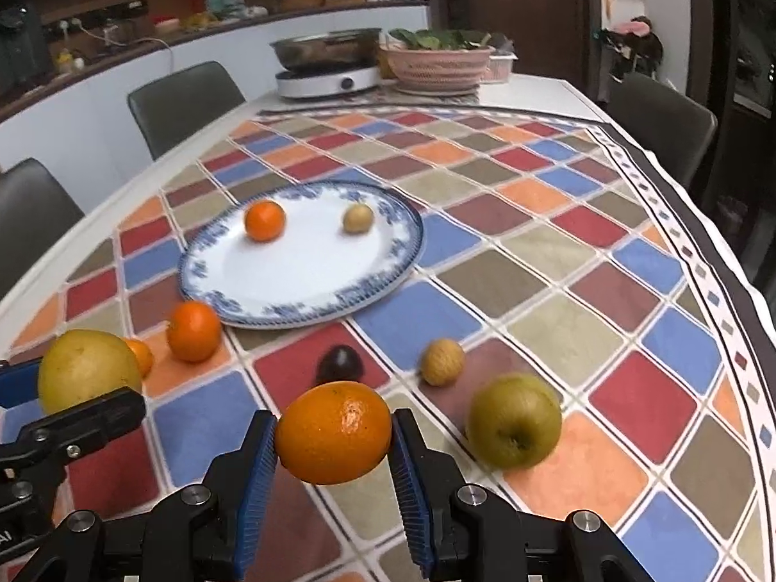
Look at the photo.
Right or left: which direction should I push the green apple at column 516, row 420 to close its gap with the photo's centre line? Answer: left
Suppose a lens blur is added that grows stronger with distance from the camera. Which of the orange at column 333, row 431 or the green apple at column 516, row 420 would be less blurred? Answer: the orange
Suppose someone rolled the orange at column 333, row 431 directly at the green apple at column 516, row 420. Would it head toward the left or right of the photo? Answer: right
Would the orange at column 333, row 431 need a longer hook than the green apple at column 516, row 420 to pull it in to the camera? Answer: no
